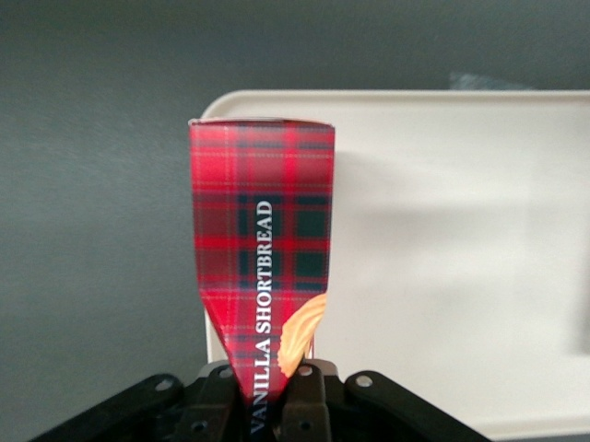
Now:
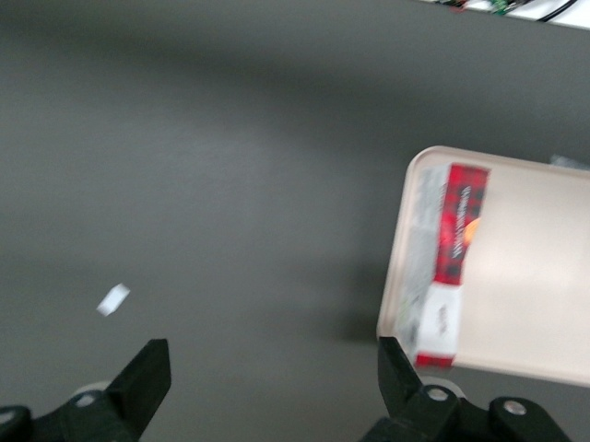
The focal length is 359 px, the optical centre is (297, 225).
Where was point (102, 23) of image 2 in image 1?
out of view
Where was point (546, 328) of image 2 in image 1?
[493, 356]
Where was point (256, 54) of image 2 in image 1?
out of view
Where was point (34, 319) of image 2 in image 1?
out of view
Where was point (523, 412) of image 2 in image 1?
on the gripper
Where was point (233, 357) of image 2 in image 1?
out of view
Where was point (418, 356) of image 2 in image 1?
out of view
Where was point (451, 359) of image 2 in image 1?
out of view
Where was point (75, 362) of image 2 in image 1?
out of view
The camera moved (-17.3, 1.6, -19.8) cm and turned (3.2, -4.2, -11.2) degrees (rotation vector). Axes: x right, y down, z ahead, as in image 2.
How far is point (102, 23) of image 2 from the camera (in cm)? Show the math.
In image 1: out of view, so can't triangulate
Depth ≈ 43.3 cm
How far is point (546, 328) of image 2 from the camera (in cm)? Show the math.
In image 1: (493, 356)
Lens distortion: small
Without the rotation = (493, 356) rotated by (-3.2, 4.2, 11.2) degrees = (500, 426)
Disparity in y = 426 − 328 = 98 px
Pixels from centre = 426 − 225 = 201 px
Depth = (focal length × move down − pixels from centre × move ahead) ÷ disparity = (359 × 1.6 − 201 × (-19.8)) ÷ 98 = (574.4 − (-3979.8)) ÷ 98 = 4554.2 ÷ 98 = 46.5 cm
